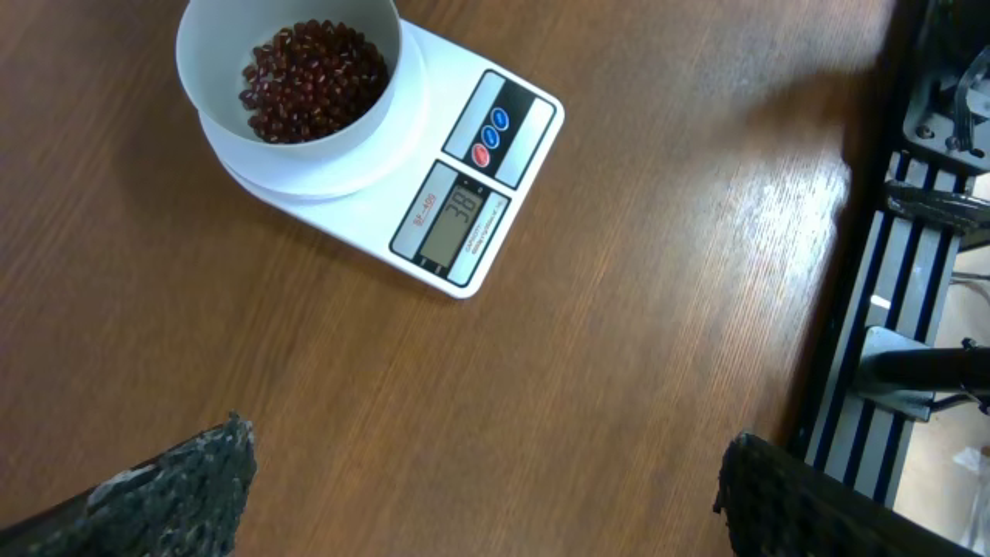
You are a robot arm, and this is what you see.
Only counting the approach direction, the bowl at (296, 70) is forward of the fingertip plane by 25.9 cm.
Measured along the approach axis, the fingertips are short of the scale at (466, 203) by 24.4 cm.
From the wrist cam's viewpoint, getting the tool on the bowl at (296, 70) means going up.
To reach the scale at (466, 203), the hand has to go left.
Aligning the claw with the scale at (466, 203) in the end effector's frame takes 1.9 cm left and 2.7 cm down.
